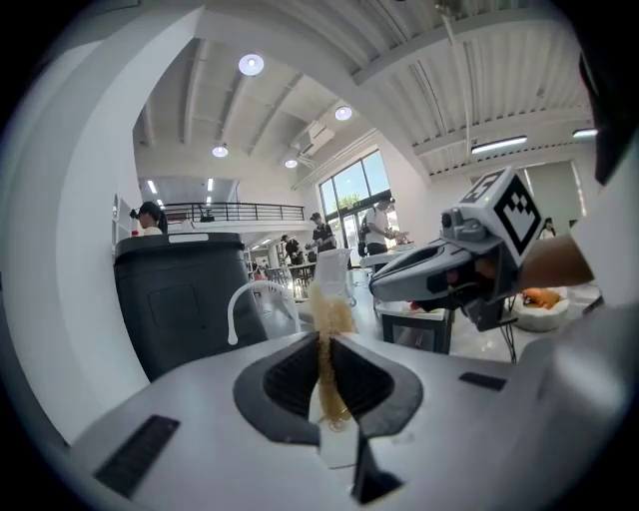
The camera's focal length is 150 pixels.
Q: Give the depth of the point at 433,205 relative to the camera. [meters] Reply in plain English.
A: Approximately 3.50 m.
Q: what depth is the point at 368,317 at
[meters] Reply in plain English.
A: I'd estimate 1.97 m.
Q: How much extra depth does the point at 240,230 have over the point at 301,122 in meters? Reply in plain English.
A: About 1.34 m.
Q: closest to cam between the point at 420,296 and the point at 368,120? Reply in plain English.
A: The point at 420,296 sits closer.
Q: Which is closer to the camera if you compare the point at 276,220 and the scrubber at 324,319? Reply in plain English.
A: That would be the scrubber at 324,319.
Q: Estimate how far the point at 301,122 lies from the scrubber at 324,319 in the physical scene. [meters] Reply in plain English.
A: Around 6.18 m, point to point.
